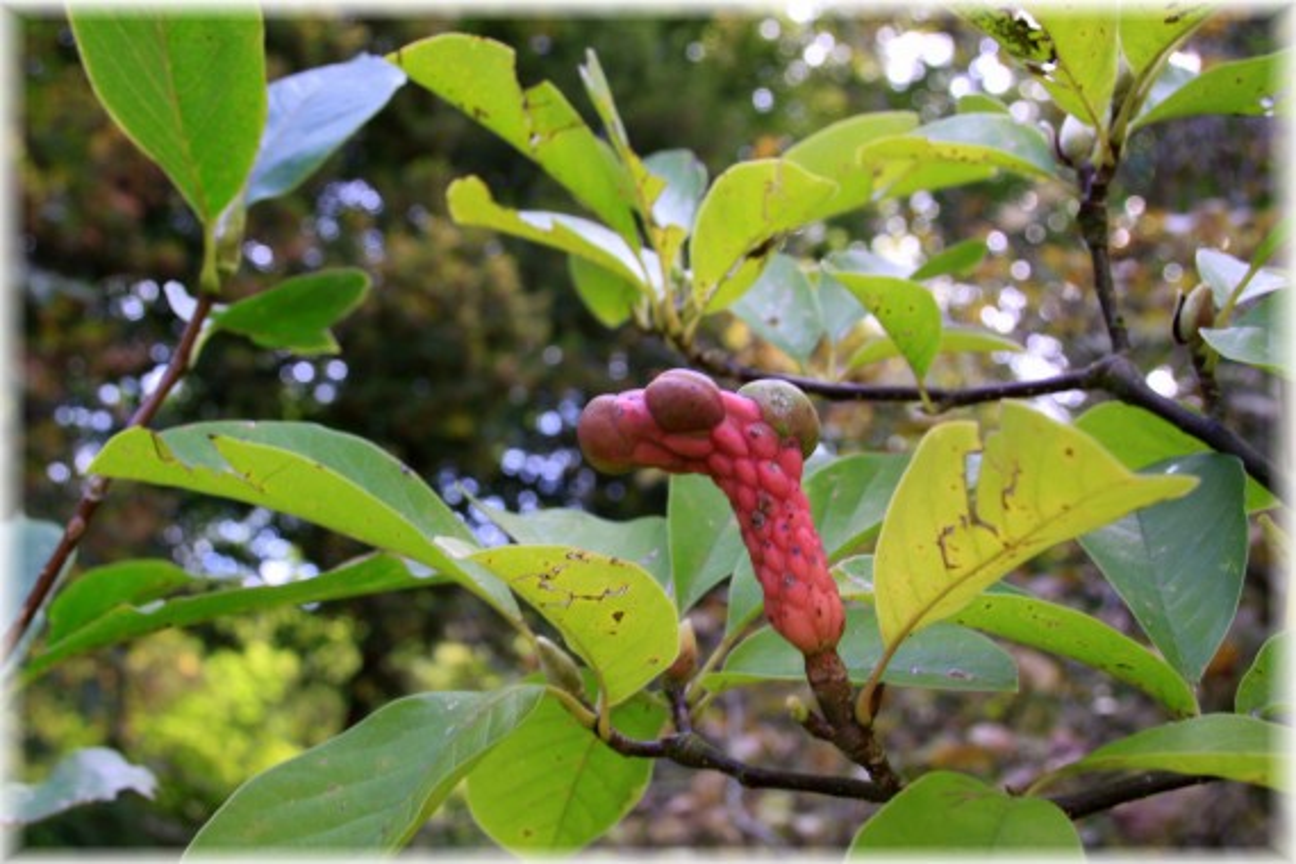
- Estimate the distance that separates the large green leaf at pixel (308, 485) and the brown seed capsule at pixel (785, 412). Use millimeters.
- 91 mm
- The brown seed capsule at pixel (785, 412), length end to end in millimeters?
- 16 mm
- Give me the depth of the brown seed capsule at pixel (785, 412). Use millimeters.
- 355 mm
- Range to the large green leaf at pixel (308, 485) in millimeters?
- 365 mm
